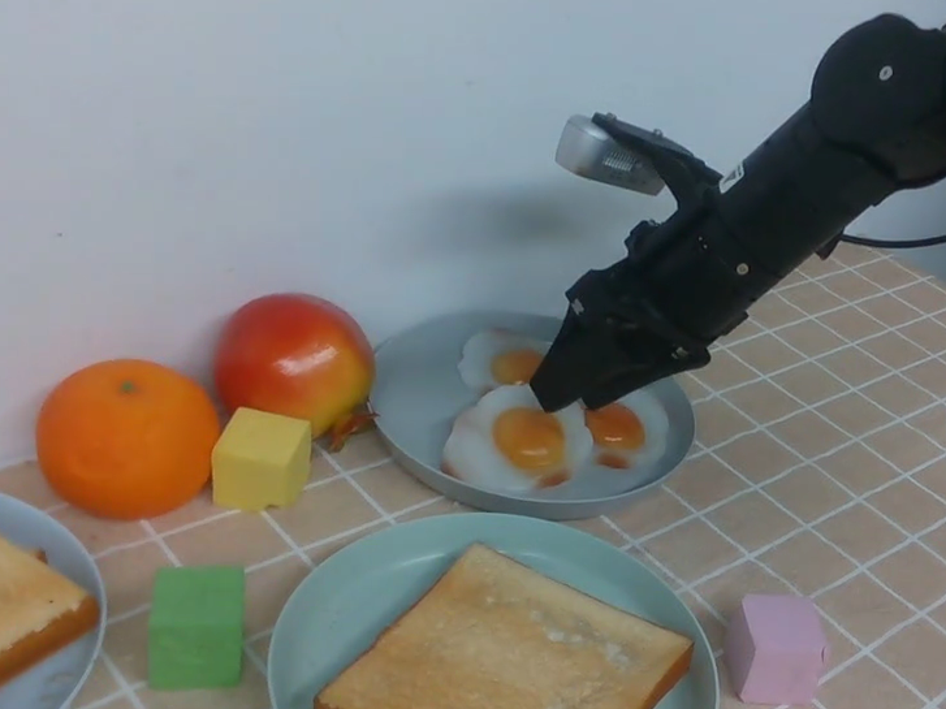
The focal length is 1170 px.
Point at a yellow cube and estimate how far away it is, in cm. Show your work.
Location: (259, 458)
Edges: (252, 510), (269, 413)
Apparent size = √((269 − 252)² + (510 − 413)²) = 98 px
True size ≈ 4.8 cm
Distance = focal length × true size / apparent size = 1170 × 4.8 / 98 = 57.3 cm
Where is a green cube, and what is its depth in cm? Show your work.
Location: (195, 623)
Edges: (196, 567), (196, 688)
Apparent size = 688 − 567 = 121 px
True size ≈ 4.9 cm
Distance = focal length × true size / apparent size = 1170 × 4.9 / 121 = 47.4 cm
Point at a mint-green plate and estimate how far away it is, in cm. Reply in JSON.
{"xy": [375, 578], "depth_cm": 55.6}
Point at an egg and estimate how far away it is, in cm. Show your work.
Location: (519, 448)
Edges: (456, 419), (580, 465)
Apparent size = √((580 − 456)² + (465 − 419)²) = 132 px
True size ≈ 7.2 cm
Distance = focal length × true size / apparent size = 1170 × 7.2 / 132 = 63.8 cm
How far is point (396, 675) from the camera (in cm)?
47.5
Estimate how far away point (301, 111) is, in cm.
57.5
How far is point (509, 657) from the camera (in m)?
0.496
